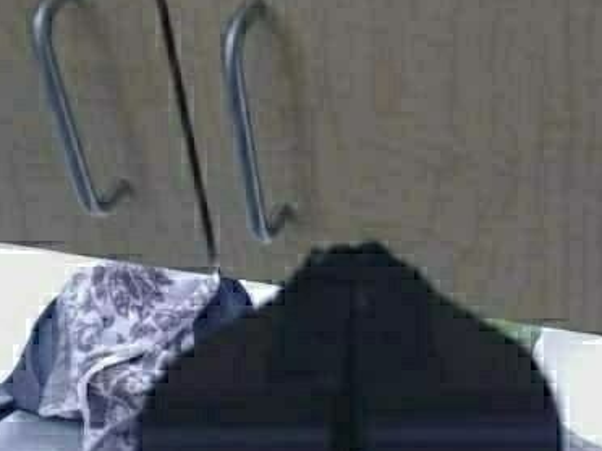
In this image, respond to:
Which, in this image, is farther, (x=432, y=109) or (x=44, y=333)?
(x=44, y=333)

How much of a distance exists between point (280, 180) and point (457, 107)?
0.272ft

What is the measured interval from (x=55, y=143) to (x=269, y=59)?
112mm

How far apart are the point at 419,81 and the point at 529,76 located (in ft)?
0.127

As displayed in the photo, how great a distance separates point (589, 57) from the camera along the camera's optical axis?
0.328m

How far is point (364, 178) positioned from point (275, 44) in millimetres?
64

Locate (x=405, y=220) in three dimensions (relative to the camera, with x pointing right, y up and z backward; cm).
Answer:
(4.0, 0.2, -40.3)

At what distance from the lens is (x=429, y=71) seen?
13.91 inches

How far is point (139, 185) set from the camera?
17.22 inches

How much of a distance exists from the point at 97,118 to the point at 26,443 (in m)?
0.463

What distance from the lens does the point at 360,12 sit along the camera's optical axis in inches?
13.54

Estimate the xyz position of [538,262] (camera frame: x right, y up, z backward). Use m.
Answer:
(0.091, -0.015, -0.396)

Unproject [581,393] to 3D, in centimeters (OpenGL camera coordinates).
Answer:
(21.3, -12.9, -78.2)

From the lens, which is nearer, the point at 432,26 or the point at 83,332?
the point at 432,26

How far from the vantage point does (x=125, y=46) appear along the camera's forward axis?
387 millimetres

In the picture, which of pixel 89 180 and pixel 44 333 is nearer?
pixel 89 180

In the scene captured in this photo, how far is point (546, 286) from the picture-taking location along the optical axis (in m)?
0.403

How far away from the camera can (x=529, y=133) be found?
1.171ft

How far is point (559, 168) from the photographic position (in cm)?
36.3

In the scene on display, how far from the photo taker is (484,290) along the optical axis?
1.361 feet

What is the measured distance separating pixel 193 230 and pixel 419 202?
0.342ft
